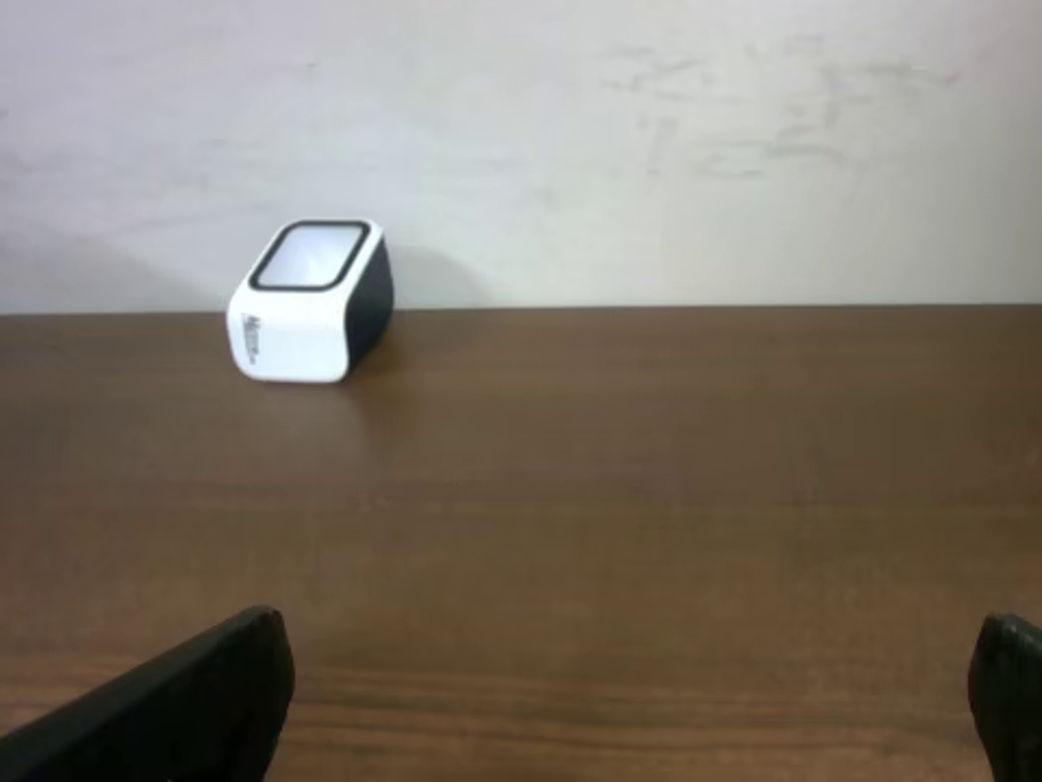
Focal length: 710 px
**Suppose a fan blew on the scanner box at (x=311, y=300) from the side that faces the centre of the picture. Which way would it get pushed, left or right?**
left

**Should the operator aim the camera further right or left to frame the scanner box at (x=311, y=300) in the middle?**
left

